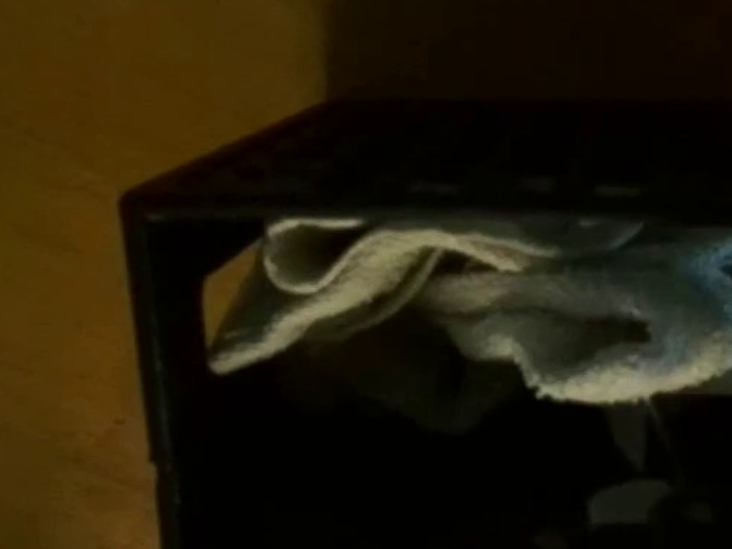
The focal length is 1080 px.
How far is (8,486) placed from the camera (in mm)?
371

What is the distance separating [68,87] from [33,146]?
0.022m

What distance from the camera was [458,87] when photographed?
299mm

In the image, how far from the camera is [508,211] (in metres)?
0.181

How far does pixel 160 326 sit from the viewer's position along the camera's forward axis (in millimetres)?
191

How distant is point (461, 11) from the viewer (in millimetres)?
293

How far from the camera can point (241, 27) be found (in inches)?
12.12

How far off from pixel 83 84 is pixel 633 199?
19.5 centimetres

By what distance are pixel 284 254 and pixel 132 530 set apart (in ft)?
0.667

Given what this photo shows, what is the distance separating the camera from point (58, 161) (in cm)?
33.2

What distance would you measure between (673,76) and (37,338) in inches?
8.20

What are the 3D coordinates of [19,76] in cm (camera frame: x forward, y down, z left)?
(32.6, -5.6, 9.7)

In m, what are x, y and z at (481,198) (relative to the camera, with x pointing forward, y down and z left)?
(0.184, -0.013, -0.020)

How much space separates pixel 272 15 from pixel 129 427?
5.45 inches

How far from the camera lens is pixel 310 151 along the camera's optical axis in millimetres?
226

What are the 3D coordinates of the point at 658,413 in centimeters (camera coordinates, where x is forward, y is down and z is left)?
(15.5, 2.1, -4.3)

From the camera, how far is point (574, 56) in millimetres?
289
